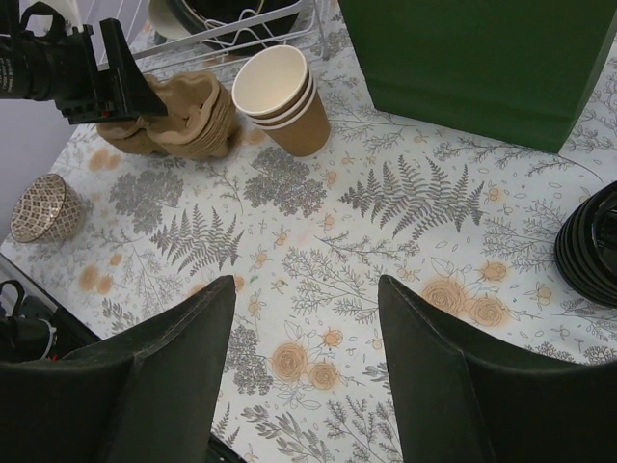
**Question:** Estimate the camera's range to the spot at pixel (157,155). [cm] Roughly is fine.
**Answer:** 60

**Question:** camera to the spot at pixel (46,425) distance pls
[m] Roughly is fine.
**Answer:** 0.05

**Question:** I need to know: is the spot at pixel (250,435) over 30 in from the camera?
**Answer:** No.

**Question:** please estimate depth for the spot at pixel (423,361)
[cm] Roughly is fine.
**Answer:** 9

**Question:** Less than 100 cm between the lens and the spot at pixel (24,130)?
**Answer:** Yes.

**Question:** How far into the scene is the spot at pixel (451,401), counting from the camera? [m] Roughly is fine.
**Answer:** 0.07

